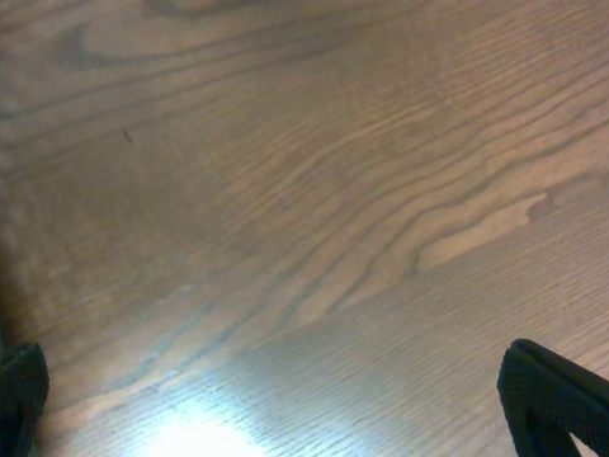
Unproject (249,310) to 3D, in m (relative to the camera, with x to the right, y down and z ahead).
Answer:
(-0.044, 0.064, 0.323)

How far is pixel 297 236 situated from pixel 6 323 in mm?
236

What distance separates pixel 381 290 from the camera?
0.334 m

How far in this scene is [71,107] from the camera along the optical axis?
0.311 metres

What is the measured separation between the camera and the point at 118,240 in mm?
313

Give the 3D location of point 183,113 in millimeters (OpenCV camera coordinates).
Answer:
(-96, -91, 320)

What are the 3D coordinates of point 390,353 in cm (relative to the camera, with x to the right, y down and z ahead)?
(6.8, 10.0, 33.4)

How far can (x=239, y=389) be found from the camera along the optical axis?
0.321 m

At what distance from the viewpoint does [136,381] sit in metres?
0.313

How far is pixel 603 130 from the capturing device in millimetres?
355

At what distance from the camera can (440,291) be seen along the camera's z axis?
0.339 meters

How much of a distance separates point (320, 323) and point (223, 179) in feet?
0.449

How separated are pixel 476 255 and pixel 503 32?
186 mm

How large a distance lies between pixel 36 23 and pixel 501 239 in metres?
0.411

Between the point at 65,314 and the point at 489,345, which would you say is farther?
the point at 489,345

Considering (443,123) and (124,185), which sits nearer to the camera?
(124,185)

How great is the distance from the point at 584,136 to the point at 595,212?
64 mm

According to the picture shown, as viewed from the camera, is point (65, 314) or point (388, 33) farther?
point (388, 33)

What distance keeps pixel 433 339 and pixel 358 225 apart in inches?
4.33

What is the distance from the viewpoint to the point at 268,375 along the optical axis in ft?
1.062

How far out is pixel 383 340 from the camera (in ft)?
1.094
